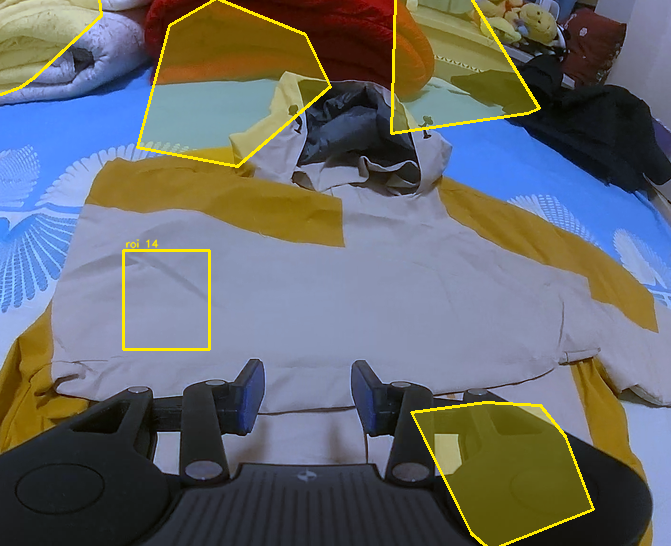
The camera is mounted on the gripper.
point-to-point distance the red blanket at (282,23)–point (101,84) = 37.8 cm
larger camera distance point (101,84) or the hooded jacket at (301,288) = point (101,84)
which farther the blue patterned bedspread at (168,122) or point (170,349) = the blue patterned bedspread at (168,122)
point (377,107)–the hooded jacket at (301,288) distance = 23.7 cm
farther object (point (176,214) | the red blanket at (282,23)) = the red blanket at (282,23)
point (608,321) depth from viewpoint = 34.2 cm
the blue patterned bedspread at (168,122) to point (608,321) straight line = 68.1 cm
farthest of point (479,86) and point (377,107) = point (479,86)
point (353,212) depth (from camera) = 34.9 cm
